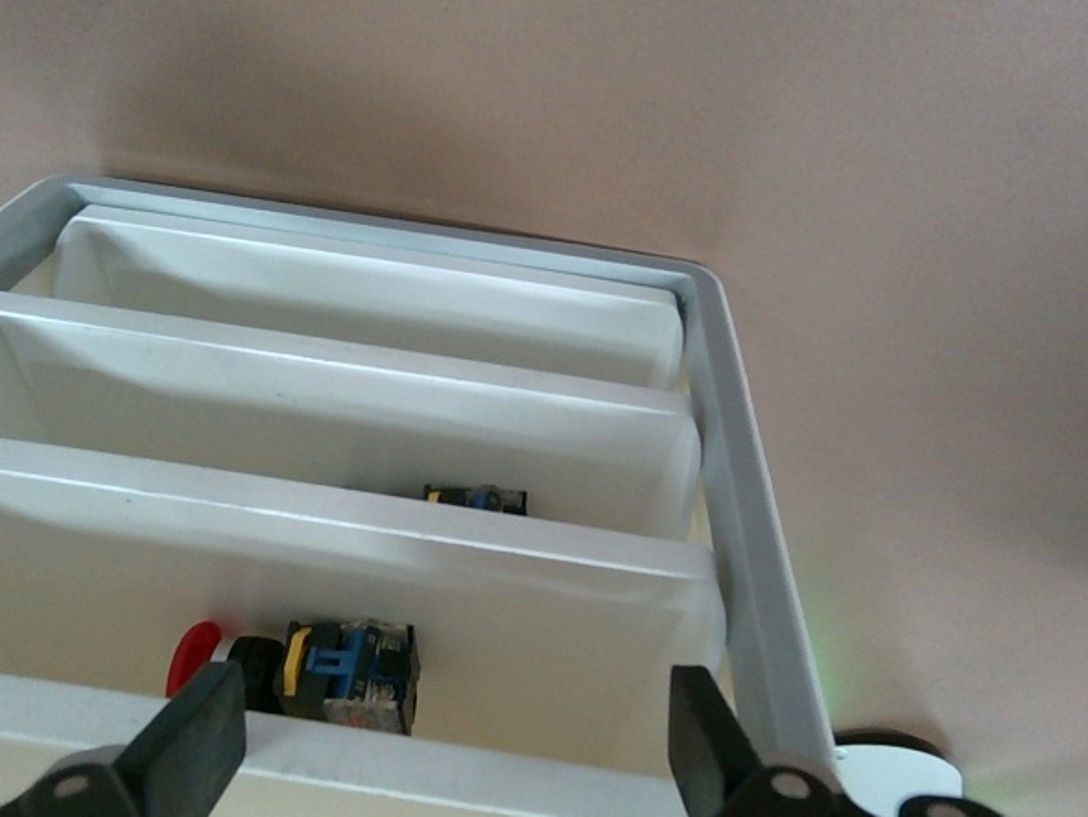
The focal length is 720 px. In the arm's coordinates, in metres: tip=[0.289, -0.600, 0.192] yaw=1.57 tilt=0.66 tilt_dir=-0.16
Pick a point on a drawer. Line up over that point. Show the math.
Drawer: at (371, 768)
Spot straight below the gripper: (458, 704)
Error right in the image ≈ -0.016 m
Error up in the image ≈ 0.000 m
Image right, in the arm's axes = (cos(yaw), sin(yaw)) = (cos(1.57), sin(1.57)) = (0.001, 1.000)
Image up, in the arm's axes = (-sin(yaw), cos(yaw)) = (-1.000, 0.001)
Move = error right * image right + error up * image up = -0.016 * (0.001, 1.000) + 0.000 * (-1.000, 0.001) = (0.000, -0.016) m
Goal = tip + move = (0.289, -0.600) + (0.000, -0.016) = (0.289, -0.616) m
Distance to move = sqrt(0.000^2 + (-0.016)^2) = 0.016 m
Lined up before the move (within 0.02 m)? 0.016 < 0.02, so yes
